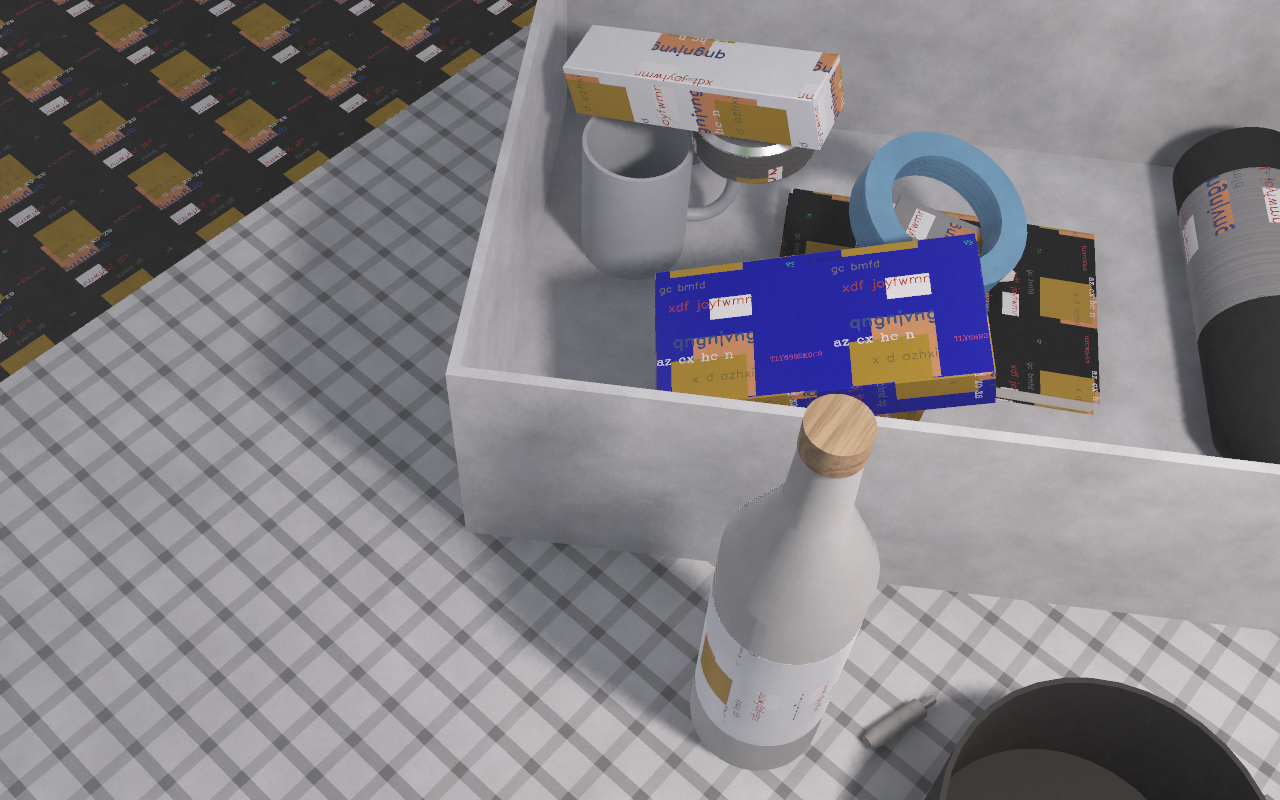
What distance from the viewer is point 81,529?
32.62 inches

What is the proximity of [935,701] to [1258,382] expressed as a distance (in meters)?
0.289

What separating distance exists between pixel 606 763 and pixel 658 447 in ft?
0.606

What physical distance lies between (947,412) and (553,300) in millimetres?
284

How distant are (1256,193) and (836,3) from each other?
0.318 m

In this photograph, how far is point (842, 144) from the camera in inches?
41.10

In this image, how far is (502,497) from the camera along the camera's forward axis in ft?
2.620

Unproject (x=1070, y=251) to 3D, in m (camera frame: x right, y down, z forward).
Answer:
(0.314, -0.108, 0.972)

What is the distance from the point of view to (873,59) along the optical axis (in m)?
0.993

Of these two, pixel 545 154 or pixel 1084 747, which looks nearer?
pixel 1084 747

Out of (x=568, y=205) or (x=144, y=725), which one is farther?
(x=568, y=205)

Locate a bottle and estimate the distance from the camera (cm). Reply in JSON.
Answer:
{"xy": [788, 597], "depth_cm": 59.8}

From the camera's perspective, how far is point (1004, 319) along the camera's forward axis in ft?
3.060

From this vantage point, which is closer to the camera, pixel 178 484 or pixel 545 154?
pixel 178 484

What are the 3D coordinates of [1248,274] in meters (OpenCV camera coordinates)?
(0.401, -0.083, 0.879)

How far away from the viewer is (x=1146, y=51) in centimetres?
95.9

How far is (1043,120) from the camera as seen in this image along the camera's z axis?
40.23 inches

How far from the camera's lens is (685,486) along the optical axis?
0.764 metres
